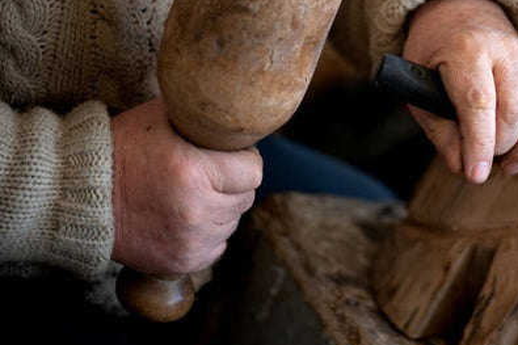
Please compute the straight-line distance between the ribbed knit cuff seen at 84,193 and the wooden mallet seen at 239,50. Give it in cm. Answer: Roughly 15.0 cm.
Given 30 cm, is the wooden mallet seen at 239,50 nearer the camera than that? (Y/N) Answer: N.
What's the camera's distance to the ribbed knit cuff seen at 84,193? Give it in cm. Answer: Roughly 73.3 cm.
Camera distance of point 33,26? Give it in cm. Answer: Roughly 77.0 cm.
